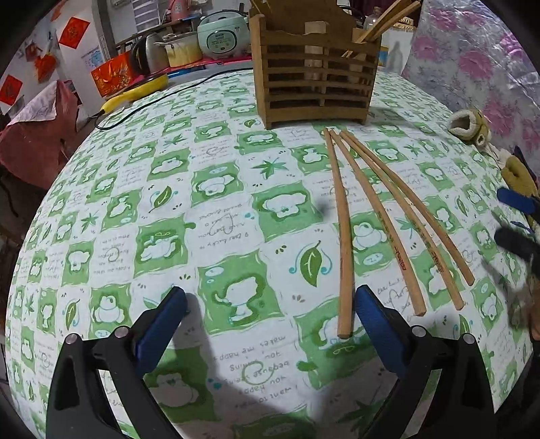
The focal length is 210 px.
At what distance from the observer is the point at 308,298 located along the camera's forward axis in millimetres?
111

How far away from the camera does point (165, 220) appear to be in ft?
0.474

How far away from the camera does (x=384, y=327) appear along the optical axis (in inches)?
2.90

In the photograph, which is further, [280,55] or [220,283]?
[280,55]

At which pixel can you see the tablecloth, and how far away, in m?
(202, 220), 0.144 m

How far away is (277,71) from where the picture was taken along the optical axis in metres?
0.167

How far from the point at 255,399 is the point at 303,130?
246 millimetres

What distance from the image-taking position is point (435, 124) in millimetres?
263

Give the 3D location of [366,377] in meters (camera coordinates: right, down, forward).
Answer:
(0.051, 0.078, 0.082)

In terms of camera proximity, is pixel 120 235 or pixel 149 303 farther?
pixel 120 235

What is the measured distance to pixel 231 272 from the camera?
121 millimetres

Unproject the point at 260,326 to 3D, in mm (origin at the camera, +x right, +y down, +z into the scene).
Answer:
(-6, 51, 102)

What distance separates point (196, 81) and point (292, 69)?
1.244ft

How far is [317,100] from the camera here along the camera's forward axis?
0.680 feet

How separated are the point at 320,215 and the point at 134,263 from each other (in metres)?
0.137

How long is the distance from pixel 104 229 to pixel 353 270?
0.661ft

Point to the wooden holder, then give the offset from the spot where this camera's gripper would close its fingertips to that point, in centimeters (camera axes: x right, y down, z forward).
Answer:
(317, 68), offset (5.0, -21.0, 3.9)

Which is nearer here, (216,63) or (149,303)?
(149,303)

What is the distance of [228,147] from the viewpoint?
19.7 centimetres
